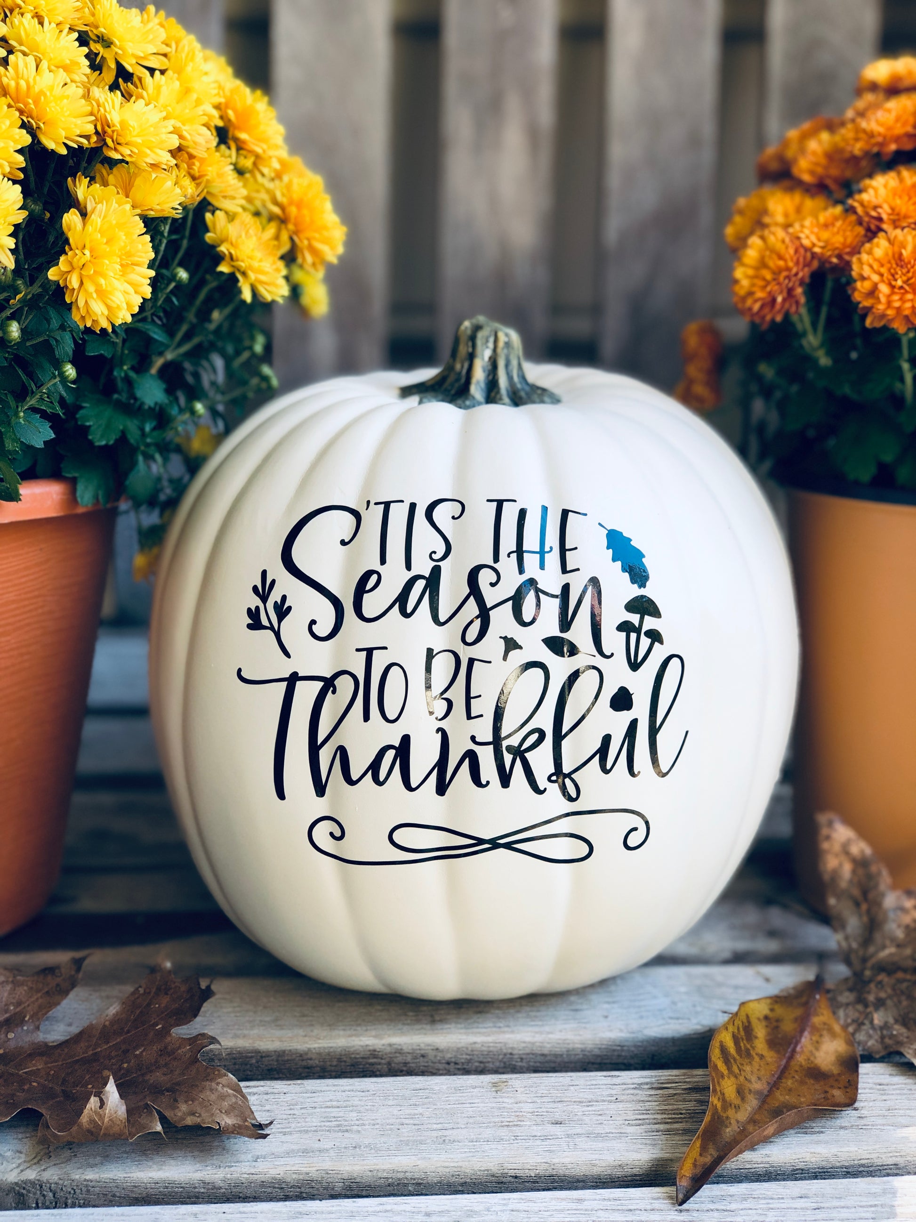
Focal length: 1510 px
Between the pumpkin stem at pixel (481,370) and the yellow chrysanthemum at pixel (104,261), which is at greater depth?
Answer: pumpkin stem
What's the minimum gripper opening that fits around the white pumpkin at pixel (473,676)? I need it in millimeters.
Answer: 259
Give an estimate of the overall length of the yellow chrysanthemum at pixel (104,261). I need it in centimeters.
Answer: 5.3
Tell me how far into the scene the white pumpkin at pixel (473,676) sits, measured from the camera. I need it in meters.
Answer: 0.565
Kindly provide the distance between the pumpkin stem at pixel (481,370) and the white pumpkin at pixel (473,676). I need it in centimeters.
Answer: 15.1
